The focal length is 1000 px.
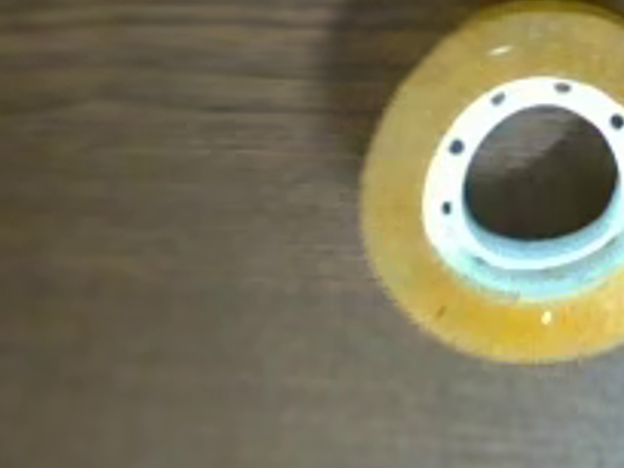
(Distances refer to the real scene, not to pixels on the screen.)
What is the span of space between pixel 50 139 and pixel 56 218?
15 mm

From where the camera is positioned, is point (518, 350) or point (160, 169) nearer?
point (518, 350)

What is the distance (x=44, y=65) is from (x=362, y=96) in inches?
2.31

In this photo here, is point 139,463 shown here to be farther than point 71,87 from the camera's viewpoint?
Yes

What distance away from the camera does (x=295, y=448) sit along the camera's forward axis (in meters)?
0.195

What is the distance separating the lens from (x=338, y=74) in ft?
0.556

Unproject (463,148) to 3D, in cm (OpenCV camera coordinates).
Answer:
(2.4, -1.3, 15.3)

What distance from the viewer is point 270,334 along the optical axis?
18.9cm

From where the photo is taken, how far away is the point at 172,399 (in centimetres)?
19.8

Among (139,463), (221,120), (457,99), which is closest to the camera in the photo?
(457,99)

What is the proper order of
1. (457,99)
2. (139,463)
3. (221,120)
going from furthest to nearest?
1. (139,463)
2. (221,120)
3. (457,99)

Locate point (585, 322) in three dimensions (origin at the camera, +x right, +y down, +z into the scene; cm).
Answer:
(4.3, 1.4, 15.5)

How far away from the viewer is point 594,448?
0.182 m

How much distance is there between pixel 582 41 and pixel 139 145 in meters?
0.083

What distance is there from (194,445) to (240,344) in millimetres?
24

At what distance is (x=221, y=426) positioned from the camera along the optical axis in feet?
0.647

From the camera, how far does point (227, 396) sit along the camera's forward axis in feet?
0.640

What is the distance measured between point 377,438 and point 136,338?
5.0 cm

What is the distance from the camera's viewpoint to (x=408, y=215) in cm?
15.6

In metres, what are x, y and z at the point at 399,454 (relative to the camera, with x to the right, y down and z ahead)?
(0.017, 0.041, 0.191)

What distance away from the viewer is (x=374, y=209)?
15.7cm

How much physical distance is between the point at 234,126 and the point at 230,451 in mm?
65
